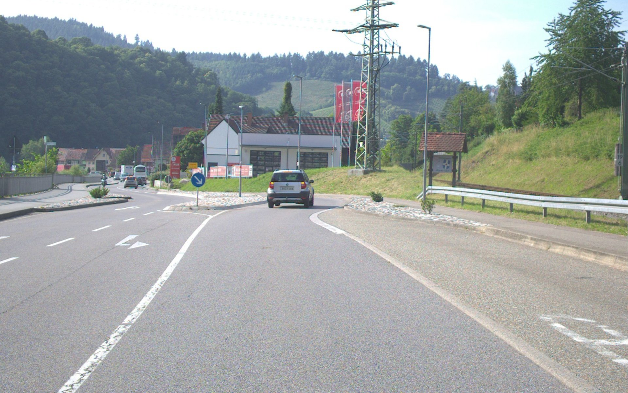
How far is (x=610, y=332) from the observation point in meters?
10.5

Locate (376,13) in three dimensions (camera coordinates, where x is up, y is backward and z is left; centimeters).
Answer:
(1223, -7713, -443)

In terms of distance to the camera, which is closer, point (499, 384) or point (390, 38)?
point (499, 384)

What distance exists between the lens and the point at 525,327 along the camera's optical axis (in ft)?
35.3

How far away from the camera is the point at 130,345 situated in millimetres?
9741

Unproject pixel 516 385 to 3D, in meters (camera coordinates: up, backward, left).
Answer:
(-1.39, -8.10, -1.48)

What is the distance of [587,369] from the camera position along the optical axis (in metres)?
8.49

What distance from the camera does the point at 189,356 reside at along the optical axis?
9.12m

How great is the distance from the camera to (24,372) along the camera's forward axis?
27.7 feet

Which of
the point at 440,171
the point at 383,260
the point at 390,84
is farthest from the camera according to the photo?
the point at 390,84

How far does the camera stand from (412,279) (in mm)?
15428

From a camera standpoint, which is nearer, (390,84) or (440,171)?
(440,171)

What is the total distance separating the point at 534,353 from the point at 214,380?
9.12ft

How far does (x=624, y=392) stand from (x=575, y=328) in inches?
116

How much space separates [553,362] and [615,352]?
0.71 metres

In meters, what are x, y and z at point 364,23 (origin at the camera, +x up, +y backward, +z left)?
(11.76, -78.45, -3.70)

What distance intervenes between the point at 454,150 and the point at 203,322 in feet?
155

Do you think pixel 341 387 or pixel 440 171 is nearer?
pixel 341 387

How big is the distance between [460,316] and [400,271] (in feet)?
16.4

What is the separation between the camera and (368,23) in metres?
78.2

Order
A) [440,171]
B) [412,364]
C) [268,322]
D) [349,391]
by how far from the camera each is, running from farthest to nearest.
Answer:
[440,171]
[268,322]
[412,364]
[349,391]

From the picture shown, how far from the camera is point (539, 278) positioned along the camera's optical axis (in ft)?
50.7

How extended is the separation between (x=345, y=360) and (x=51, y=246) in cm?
1337
